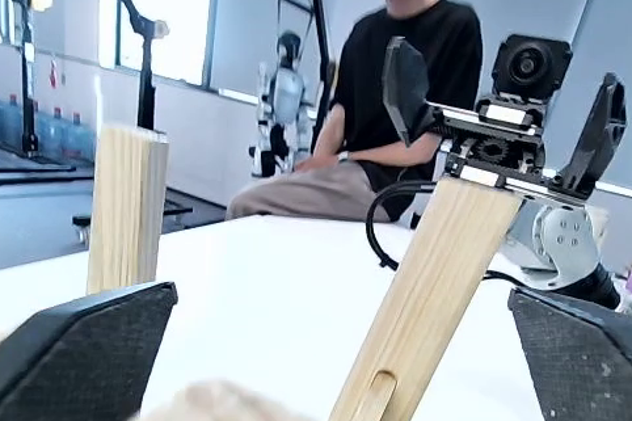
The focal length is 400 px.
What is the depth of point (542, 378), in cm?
8.4
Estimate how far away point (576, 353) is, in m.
0.072
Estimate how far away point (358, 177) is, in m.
1.060
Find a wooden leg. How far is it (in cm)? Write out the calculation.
Location: (467, 217)
Edges: (386, 292), (456, 325)
Size in pixels = √((456 − 386)² + (325 − 292)²) = 77 px
True size ≈ 3.4 cm
Distance = focal length × true size / size in pixels = 400 × 3.4 / 77 = 17.7 cm
